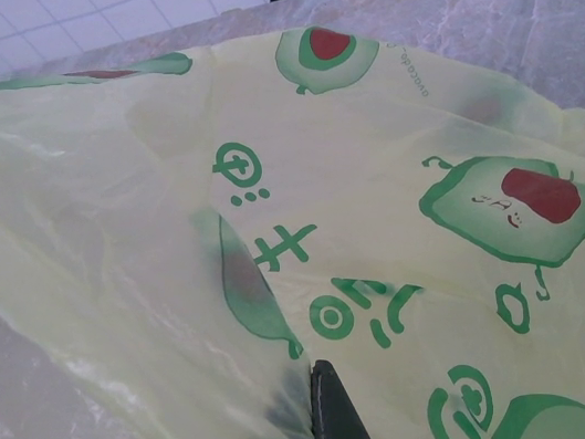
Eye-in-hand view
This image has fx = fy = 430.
1. Distance between the point at (535,17) and the point at (516,45) please
In cm, please. Reply in plain English.
I'd say 3 centimetres.
2. For this image, determine the depth of the point at (552,38). In cm, please. Reply in plain English.
It's about 30 centimetres away.
3. Estimate the camera's range to the point at (535,17). In cm, please. Reply in plain English.
Somewhere near 31 centimetres.
4. How distant is the point at (403,18) from the point at (8,52)? In cm, please. Reply in plain English.
Around 57 centimetres.
5. What's the depth to the point at (44,38)? In cm, please. Reply in plain English.
I'd say 59 centimetres.
6. i need the depth for the point at (403,18)
In cm, please. Reply in plain English.
About 37 centimetres.
